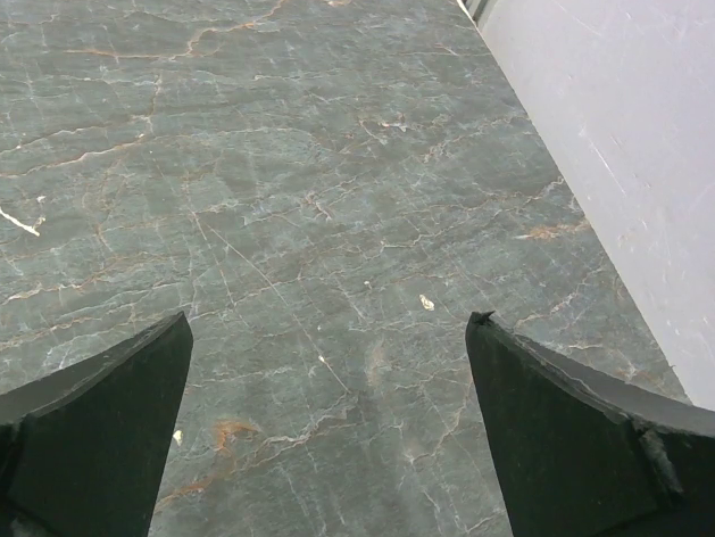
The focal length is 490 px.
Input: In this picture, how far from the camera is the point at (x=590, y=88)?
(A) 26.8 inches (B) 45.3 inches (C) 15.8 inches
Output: C
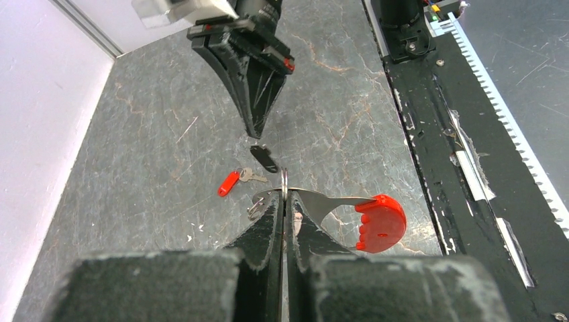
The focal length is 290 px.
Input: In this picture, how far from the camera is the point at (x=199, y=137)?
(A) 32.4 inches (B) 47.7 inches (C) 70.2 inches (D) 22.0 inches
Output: D
